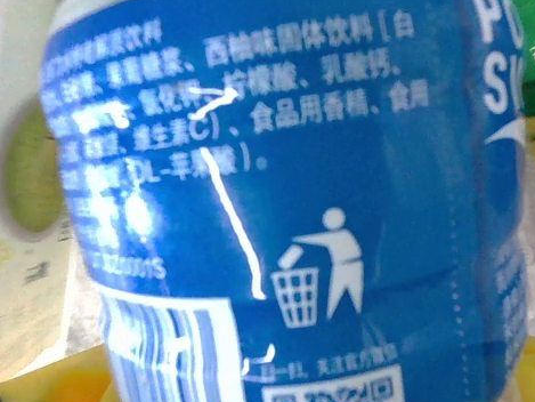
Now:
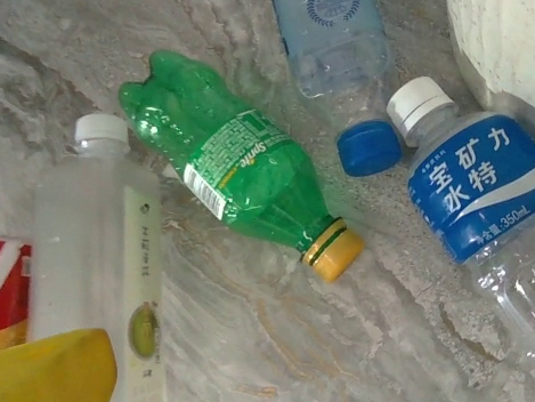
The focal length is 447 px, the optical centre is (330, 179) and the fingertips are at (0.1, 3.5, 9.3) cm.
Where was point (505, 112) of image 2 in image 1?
out of view
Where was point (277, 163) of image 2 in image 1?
out of view
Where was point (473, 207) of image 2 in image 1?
out of view
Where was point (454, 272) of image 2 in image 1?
out of view
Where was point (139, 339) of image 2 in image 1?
[24, 190]
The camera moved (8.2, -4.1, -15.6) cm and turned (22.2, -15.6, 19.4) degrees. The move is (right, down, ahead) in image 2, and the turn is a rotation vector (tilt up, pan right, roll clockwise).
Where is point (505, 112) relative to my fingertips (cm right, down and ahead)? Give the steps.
Match in image 1: out of view, so can't triangulate
Estimated depth ≈ 22.2 cm
Right of the camera = (x - centre x) · depth / focal length = (505 - 330) · 22.2 / 447 = 8.7 cm
Down from the camera = (y - centre y) · depth / focal length = (112 - 179) · 22.2 / 447 = -3.3 cm
From the fingertips = (right, down, depth) - fingertips = (8.7, -3.3, 22.2) - (0.1, 3.5, 9.3) = (8.6, -6.8, 12.9) cm
Would the fingertips close on that exact spot? no
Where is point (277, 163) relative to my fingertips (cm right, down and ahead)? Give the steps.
Match in image 1: out of view, so can't triangulate
Estimated depth ≈ 22.5 cm
Right of the camera = (x - centre x) · depth / focal length = (277 - 330) · 22.5 / 447 = -2.7 cm
Down from the camera = (y - centre y) · depth / focal length = (163 - 179) · 22.5 / 447 = -0.8 cm
From the fingertips = (right, down, depth) - fingertips = (-2.7, -0.8, 22.5) - (0.1, 3.5, 9.3) = (-2.8, -4.3, 13.2) cm
Would the fingertips close on that exact spot? no
